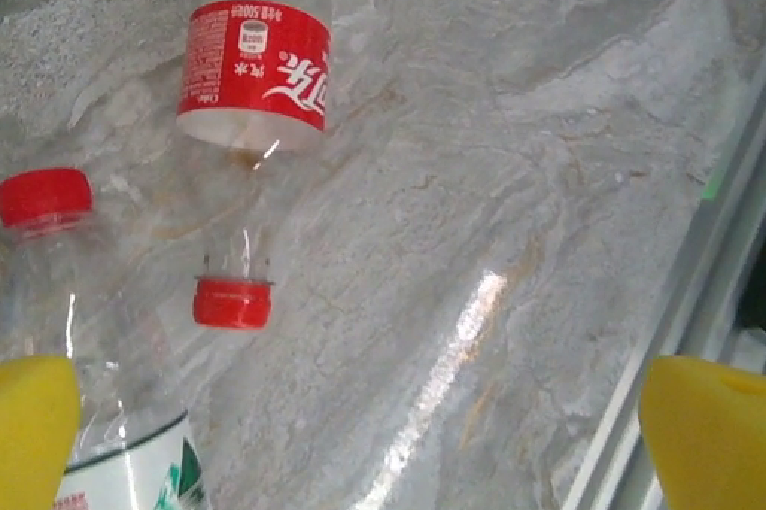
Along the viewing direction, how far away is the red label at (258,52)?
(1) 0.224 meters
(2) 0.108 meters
(1)
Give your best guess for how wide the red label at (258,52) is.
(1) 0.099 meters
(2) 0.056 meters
(2)
